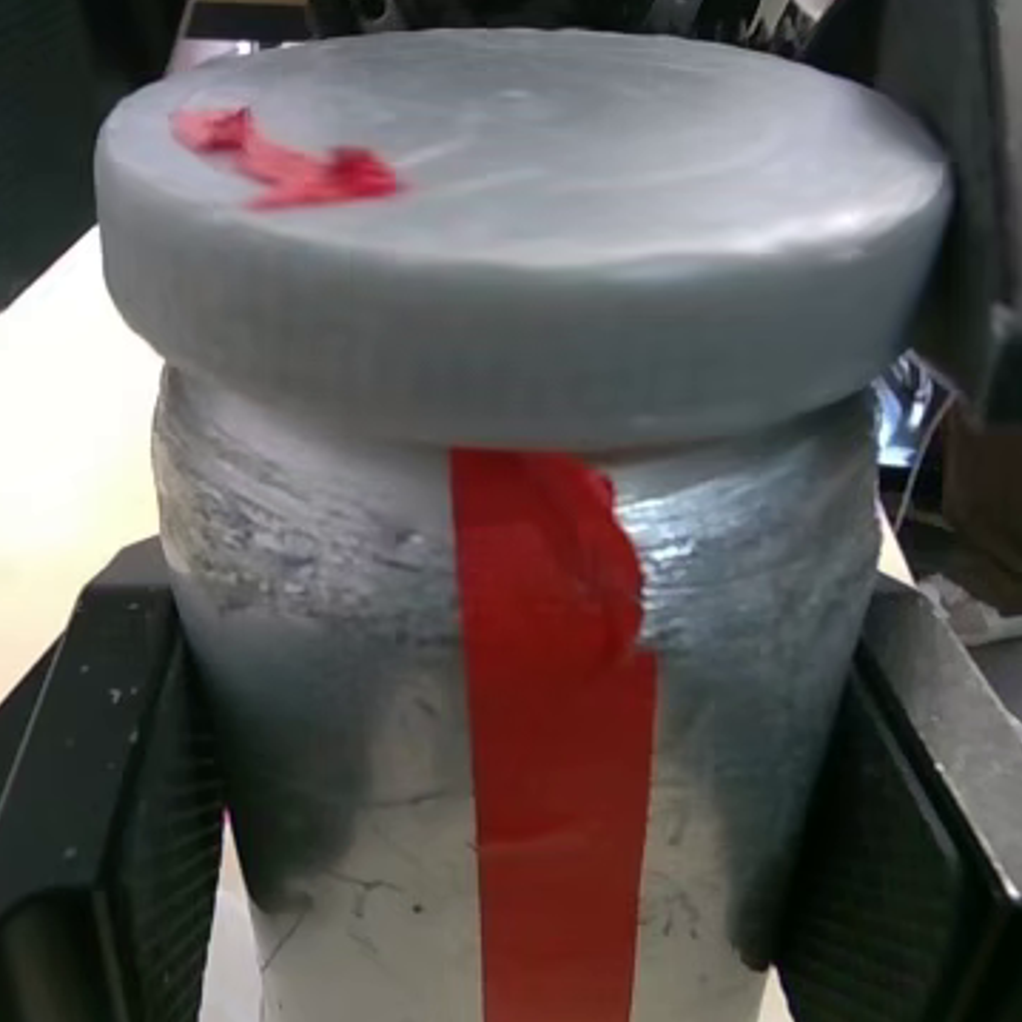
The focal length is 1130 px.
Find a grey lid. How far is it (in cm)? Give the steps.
Pixel: (525, 197)
Edge pixels: (103, 241), (938, 241)
Size in the image = 938 - 103 = 835 px
Physical size ~ 4.5 cm
Depth = focal length * physical size / size in the image = 1130 * 4.5 / 835 = 6.1 cm
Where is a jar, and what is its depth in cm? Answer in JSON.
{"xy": [343, 881], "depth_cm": 7.1}
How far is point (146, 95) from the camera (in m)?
0.07
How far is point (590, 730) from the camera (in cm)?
6.1
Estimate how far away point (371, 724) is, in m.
0.06
